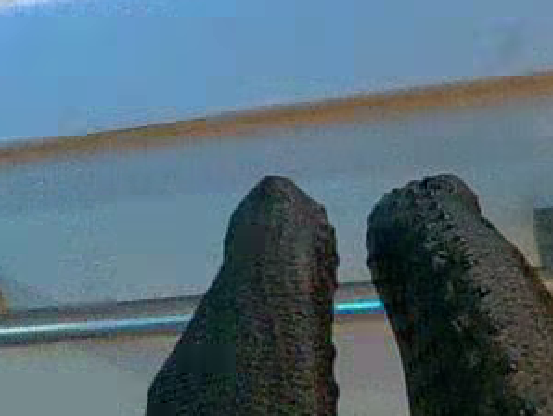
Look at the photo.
**Question:** i need the depth for the spot at pixel (x=95, y=51)
Don't use digits.
**Answer:** sixteen centimetres

**Question:** What is the distance between the camera and the spot at pixel (x=73, y=136)? Don't use digits.
**Answer:** seventeen centimetres

**Question:** Find the distance between the spot at pixel (x=26, y=123) and the spot at pixel (x=95, y=51). Don't use digits.
**Answer:** three centimetres

**Question:** Estimate, in the real 3D scene, the distance from the spot at pixel (x=130, y=17) to the spot at pixel (x=544, y=214). Don't use digits.
**Answer:** ten centimetres

**Question:** Compute the depth of the spot at pixel (x=130, y=17) in camera coordinates. Don't use digits.
**Answer:** fifteen centimetres

**Question:** Looking from the camera, how much further away is the spot at pixel (x=26, y=123) than the spot at pixel (x=312, y=249)? Don't use digits.
**Answer:** nine centimetres

